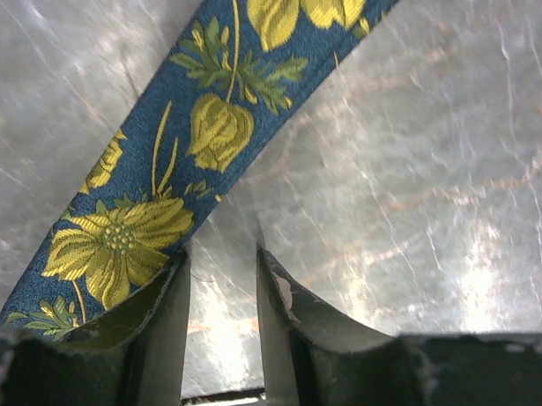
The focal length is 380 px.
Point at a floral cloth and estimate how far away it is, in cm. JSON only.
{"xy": [257, 50], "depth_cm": 11.1}
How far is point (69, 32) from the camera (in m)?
0.11
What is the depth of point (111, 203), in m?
0.13
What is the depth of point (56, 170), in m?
0.13
